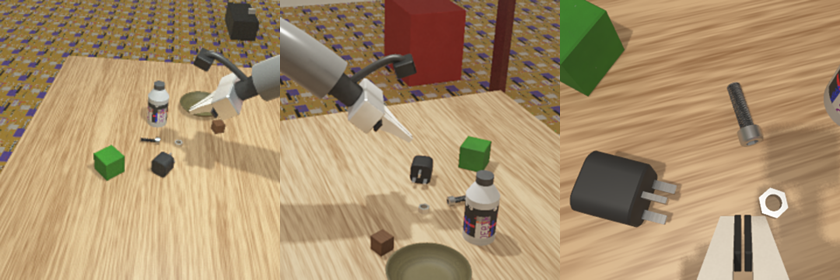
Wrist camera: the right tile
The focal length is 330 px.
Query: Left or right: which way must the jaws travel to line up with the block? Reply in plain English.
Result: With the gripper as reference, the block sits to the left.
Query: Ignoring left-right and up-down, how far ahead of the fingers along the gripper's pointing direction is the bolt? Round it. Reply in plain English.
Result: Measured along the approach axis, the fingertips are short of the bolt by 0.15 metres.
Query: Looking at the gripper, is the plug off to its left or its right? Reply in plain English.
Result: Measured against the claw, the plug lies left.
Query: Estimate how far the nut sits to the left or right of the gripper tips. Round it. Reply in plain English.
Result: Centering the tool tip on the nut calls for a sideways translation of 0.03 metres right.
